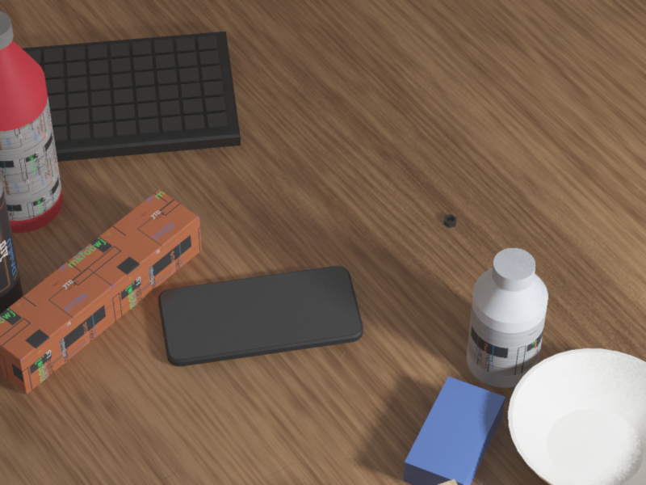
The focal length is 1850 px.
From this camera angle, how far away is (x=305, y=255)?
1.470 metres

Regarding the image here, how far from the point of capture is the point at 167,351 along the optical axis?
55.00 inches

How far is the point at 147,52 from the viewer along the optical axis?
1598mm

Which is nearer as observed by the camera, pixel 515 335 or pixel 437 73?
pixel 515 335

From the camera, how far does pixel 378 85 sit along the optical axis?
5.239ft

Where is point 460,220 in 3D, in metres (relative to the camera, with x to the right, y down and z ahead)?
(0.111, -0.018, 1.495)

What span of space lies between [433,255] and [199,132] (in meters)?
0.226

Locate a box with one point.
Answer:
[95,288]

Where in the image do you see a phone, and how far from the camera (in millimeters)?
(259,316), 1418 millimeters

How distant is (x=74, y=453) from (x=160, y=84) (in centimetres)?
37.0

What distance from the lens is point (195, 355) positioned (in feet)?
4.572

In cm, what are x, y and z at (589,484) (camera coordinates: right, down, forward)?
(19.1, 17.3, 132.4)

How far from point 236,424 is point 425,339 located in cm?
16.4

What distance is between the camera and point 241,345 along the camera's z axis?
1.400 metres

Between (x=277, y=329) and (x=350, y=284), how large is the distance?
0.072 meters

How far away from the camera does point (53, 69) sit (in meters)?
1.583

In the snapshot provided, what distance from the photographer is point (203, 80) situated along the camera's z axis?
157.6 centimetres

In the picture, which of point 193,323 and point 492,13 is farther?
point 492,13

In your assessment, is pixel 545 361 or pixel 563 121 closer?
pixel 545 361
